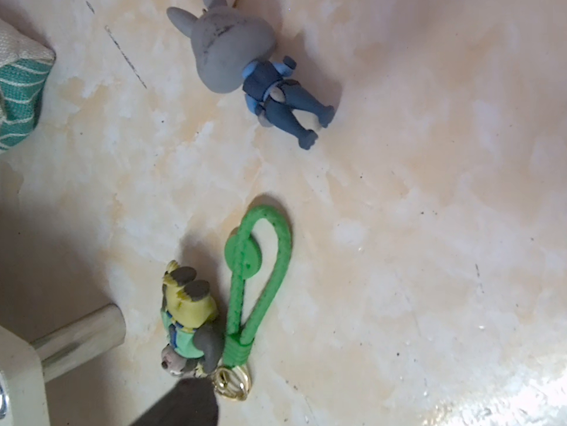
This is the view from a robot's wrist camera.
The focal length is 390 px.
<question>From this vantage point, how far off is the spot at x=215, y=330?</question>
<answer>22.9 centimeters</answer>
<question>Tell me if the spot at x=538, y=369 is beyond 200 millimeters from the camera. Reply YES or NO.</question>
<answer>NO</answer>
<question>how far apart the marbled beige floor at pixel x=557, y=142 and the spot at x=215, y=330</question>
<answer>18.6 centimeters</answer>
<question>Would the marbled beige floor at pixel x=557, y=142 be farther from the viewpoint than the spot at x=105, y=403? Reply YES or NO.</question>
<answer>NO</answer>
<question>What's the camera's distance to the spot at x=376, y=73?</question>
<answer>15.1 centimeters</answer>
